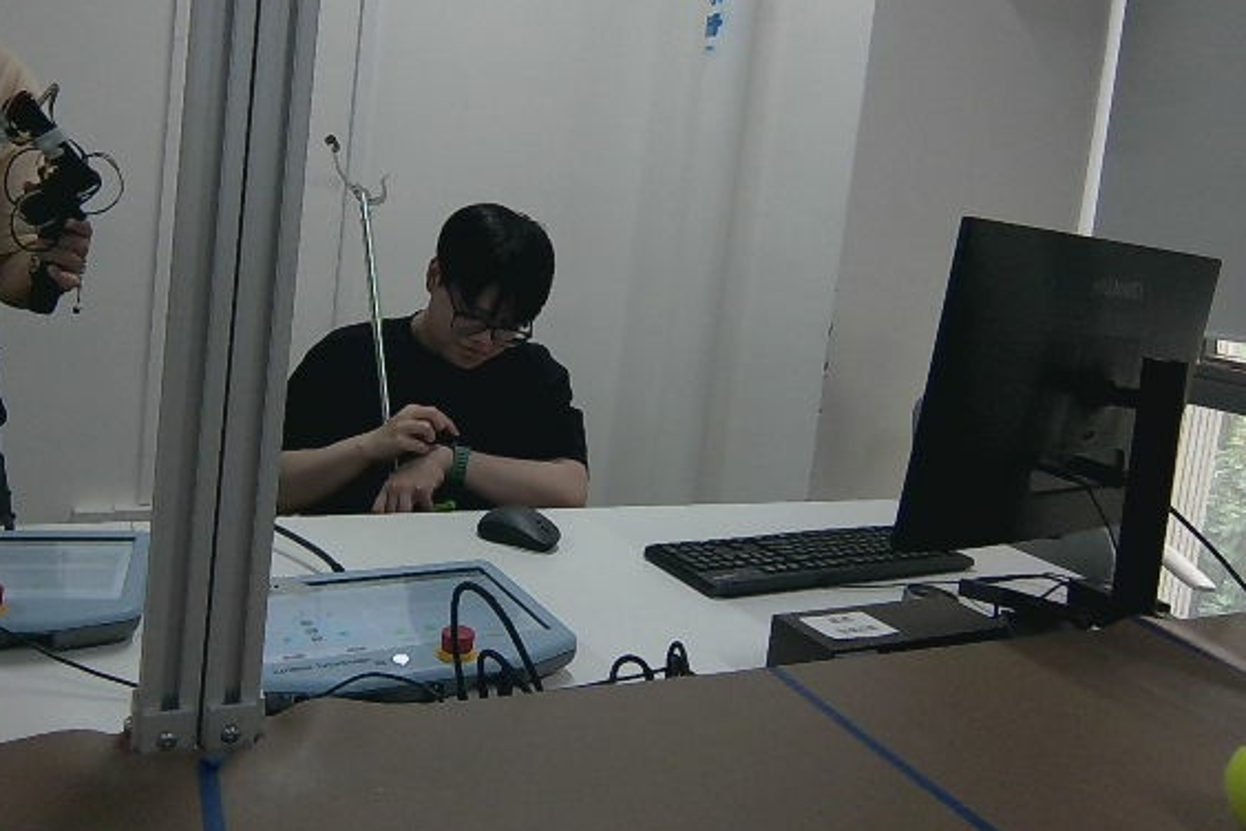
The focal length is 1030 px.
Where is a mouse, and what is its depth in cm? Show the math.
Location: (511, 524)
Opposite edges: (482, 517), (559, 535)
Size in the image = √((559 − 482)² + (535 − 517)²) = 79 px
True size ≈ 10.0 cm
Distance = focal length × true size ÷ size in the image = 1030 × 10.0 ÷ 79 = 130.4 cm
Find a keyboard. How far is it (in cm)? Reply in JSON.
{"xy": [845, 553], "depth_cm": 132.8}
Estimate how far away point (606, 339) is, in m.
2.87
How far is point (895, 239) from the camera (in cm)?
239.1
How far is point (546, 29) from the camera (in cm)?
267.9
